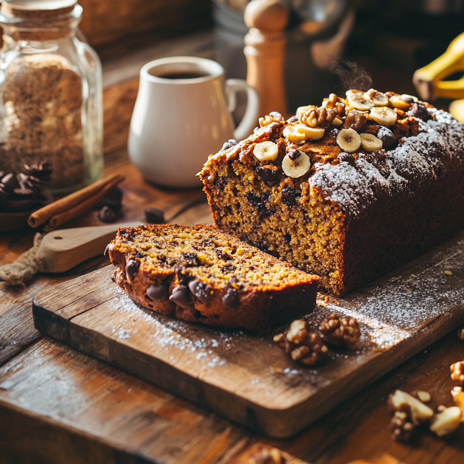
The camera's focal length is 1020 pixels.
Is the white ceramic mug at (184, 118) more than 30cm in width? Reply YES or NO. NO
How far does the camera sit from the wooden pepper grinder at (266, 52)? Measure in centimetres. 97.9cm
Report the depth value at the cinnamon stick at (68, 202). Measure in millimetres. 843mm
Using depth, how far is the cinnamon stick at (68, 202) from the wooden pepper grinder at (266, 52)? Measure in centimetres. 25.4cm
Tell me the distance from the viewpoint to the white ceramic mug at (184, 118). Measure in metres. 0.881m
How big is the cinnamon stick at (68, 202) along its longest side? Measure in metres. 0.086m
